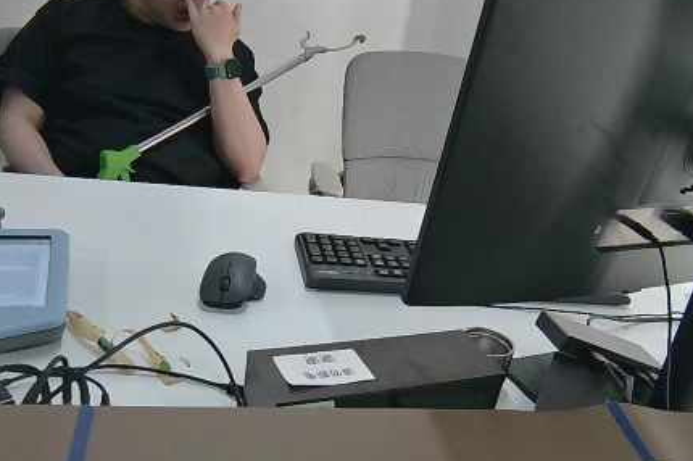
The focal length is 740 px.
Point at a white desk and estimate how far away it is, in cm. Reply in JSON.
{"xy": [139, 273], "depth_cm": 89.2}
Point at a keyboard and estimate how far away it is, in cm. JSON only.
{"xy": [358, 261], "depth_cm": 96.9}
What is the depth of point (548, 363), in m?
0.835
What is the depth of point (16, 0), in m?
2.071
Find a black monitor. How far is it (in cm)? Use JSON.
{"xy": [590, 136], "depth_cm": 59.6}
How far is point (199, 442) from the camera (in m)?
0.492
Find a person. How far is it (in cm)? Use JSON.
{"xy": [124, 86], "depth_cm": 147.2}
